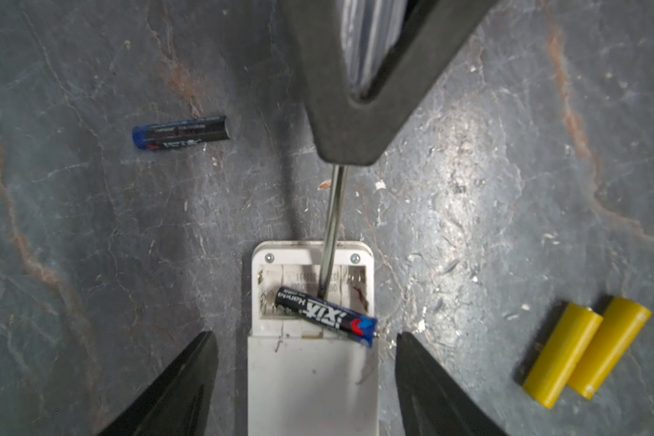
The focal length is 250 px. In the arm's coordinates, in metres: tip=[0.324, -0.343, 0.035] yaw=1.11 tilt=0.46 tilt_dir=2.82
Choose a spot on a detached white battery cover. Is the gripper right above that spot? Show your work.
Detached white battery cover: pixel (312, 373)
Where the gripper would land: (302, 336)
Offset right in the picture ≈ 0.004 m
Offset up in the picture ≈ -0.015 m
Picture right, in the arm's axes = (cos(yaw), sin(yaw)) = (cos(1.11), sin(1.11)) = (0.445, 0.896)
Picture up, in the arm's axes = (-sin(yaw), cos(yaw)) = (-0.896, 0.445)
Move = offset right × picture right + offset up × picture up = 0.004 × (0.445, 0.896) + (-0.015) × (-0.896, 0.445) = (0.015, -0.003) m
New position = tip + move = (0.324, -0.343) + (0.015, -0.003) = (0.339, -0.346) m
Length of the move = √(0.015² + (-0.003)²) = 0.015 m
Lined up (within 0.02 m)? 0.015 < 0.02, so yes
